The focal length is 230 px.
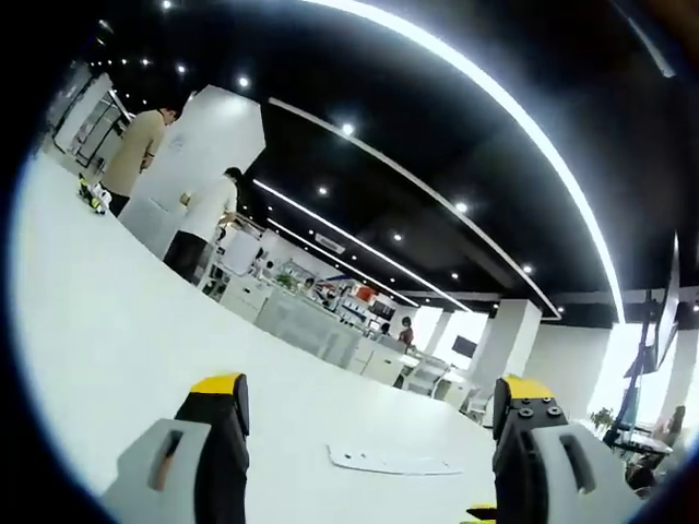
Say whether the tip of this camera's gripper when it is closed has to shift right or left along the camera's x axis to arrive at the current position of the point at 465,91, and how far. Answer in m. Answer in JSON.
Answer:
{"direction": "right", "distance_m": 0.889}

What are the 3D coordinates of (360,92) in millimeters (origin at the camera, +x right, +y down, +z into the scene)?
(-69, -1937, 1996)

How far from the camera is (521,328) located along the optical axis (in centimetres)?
345.8

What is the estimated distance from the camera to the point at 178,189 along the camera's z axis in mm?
1707

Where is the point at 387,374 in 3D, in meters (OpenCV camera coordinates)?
(0.215, 1.152, 2.285)

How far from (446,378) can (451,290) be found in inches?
134.79

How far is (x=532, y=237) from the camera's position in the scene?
2.68 meters

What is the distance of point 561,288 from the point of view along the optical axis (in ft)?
10.22

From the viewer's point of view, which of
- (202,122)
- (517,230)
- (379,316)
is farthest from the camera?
(379,316)

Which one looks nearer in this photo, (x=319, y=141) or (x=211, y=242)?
(x=211, y=242)

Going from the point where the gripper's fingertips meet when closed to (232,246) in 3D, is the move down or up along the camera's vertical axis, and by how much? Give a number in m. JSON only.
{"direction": "up", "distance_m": 0.266}

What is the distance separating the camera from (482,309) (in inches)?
216.35

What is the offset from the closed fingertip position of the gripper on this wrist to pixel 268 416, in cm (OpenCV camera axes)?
(-15.8, 19.0, 16.6)

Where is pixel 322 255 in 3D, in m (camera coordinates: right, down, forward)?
(-1.020, -0.274, 5.224)

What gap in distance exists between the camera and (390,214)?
4.11m

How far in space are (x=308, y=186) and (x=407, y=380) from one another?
12.846 feet

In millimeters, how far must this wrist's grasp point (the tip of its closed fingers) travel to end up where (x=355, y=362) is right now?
2286

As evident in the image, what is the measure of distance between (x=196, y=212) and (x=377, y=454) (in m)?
2.03

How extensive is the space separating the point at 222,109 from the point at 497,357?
577.3 centimetres

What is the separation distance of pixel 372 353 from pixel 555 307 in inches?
154.04

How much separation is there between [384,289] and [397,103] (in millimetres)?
4156

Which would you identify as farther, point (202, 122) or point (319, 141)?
point (319, 141)

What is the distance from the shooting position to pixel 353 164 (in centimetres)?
330.9

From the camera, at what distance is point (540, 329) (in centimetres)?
430.5

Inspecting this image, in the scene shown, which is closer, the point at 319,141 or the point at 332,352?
the point at 332,352

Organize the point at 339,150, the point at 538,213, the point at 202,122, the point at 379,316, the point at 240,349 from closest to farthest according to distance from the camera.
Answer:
the point at 240,349
the point at 202,122
the point at 538,213
the point at 339,150
the point at 379,316

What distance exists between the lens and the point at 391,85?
1777 millimetres
